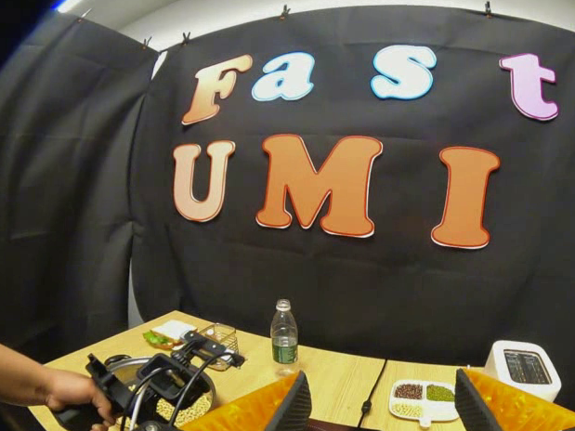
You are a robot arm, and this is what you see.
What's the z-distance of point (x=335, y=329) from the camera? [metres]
It's 0.779 metres away.
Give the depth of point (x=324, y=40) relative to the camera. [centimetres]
Around 79.9 centimetres.
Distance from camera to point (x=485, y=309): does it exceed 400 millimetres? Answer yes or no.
yes
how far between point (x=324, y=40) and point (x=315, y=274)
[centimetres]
About 81.6 centimetres, straight-line.
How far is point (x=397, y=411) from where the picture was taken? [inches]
16.8 inches or so.
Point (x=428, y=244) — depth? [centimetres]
Somewhere near 67.1 centimetres.
